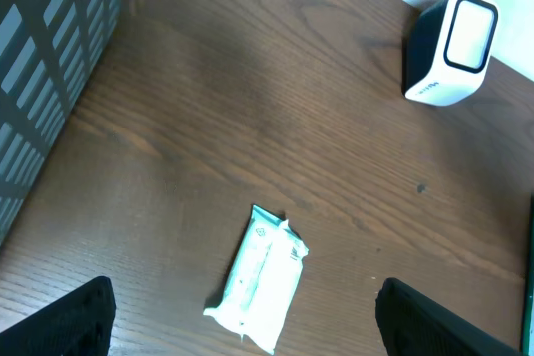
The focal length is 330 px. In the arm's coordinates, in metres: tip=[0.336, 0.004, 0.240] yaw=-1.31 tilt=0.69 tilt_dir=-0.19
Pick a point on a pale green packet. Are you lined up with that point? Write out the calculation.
Pale green packet: pixel (251, 311)
Going straight down, the gripper lands at: (158, 249)
Offset right in the picture ≈ 0.090 m
Offset up in the picture ≈ -0.060 m
Picture right, in the arm's axes = (cos(yaw), sin(yaw)) = (cos(-1.31), sin(-1.31)) = (0.258, -0.966)
Picture up, in the arm's axes = (-sin(yaw), cos(yaw)) = (0.966, 0.258)
Move = offset right × picture right + offset up × picture up = 0.090 × (0.258, -0.966) + (-0.060) × (0.966, 0.258) = (-0.035, -0.102) m
New position = tip + move = (0.336, 0.004) + (-0.035, -0.102) = (0.301, -0.098) m
Length of the move = √((-0.035)² + (-0.102)²) = 0.108 m
Lined up (within 0.02 m)? 0.108 ≥ 0.02, so no
